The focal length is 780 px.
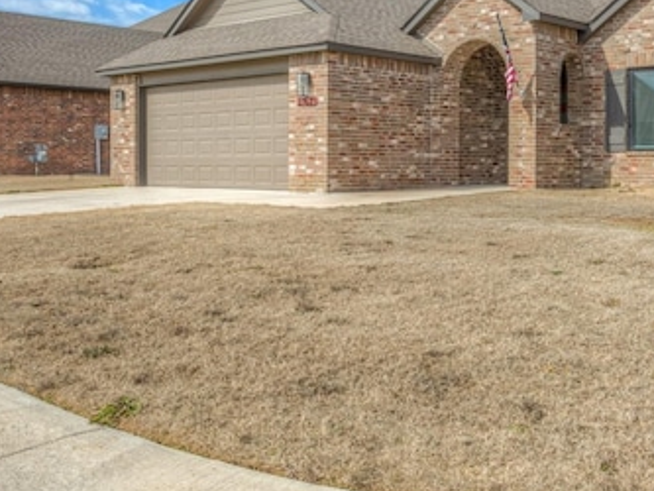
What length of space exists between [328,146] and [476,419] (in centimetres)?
1199

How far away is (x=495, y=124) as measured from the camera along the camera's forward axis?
61.3 ft

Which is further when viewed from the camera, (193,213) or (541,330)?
(193,213)

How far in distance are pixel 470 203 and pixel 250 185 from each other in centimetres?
621

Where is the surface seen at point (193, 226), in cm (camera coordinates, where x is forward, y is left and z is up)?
(1023, 165, 25)

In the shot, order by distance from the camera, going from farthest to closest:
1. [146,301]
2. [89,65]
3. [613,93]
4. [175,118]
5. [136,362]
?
[89,65] → [175,118] → [613,93] → [146,301] → [136,362]

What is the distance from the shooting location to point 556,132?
53.2ft

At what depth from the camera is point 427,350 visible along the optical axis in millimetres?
4994

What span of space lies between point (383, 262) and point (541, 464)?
427 cm

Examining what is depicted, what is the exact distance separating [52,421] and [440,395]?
6.52 feet

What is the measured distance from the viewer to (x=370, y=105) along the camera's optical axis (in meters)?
16.1

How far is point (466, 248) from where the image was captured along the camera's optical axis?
8247mm

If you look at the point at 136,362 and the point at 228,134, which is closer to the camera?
the point at 136,362

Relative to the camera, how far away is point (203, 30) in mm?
20444

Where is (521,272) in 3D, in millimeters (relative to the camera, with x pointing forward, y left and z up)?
(7020, -1770, -247)

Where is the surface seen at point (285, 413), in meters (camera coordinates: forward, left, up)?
(4.18, 0.20, -0.85)

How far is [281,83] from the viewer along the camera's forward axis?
16.7 metres

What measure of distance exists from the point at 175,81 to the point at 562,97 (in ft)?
30.1

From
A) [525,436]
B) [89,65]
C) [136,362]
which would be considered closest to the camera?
[525,436]

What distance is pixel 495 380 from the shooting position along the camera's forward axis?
14.7 ft

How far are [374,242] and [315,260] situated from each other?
1156 mm

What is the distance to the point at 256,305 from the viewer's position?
6.25 metres

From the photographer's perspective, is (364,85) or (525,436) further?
(364,85)
